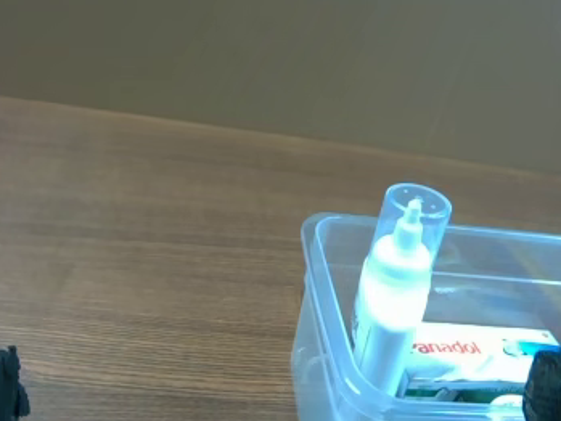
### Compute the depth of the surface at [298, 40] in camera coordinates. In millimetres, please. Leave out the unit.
562

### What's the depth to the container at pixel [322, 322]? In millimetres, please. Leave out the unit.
231

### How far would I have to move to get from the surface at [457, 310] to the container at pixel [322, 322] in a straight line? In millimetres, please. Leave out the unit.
159

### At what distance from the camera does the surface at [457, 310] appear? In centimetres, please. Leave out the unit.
35.3

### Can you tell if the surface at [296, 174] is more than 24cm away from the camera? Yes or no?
Yes.

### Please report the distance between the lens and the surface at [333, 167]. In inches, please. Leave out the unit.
22.9

